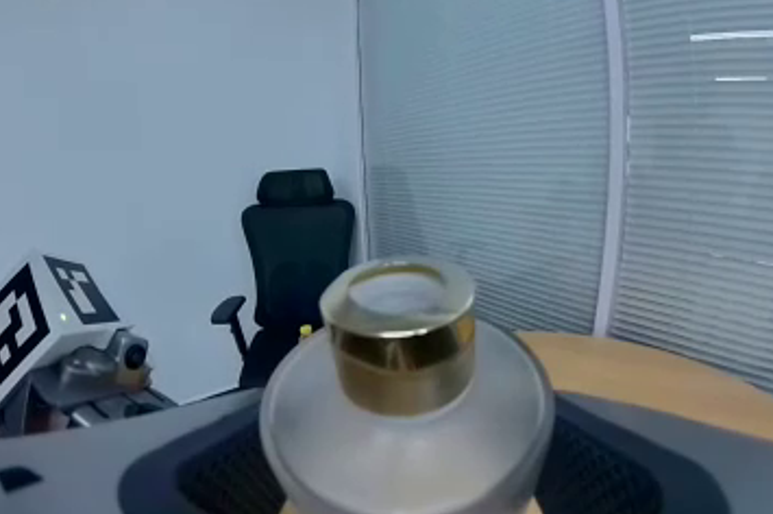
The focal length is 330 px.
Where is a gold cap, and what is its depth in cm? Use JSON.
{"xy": [397, 319], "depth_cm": 5.8}
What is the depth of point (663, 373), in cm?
56.7
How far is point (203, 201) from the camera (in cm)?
132.9
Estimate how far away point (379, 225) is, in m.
1.499
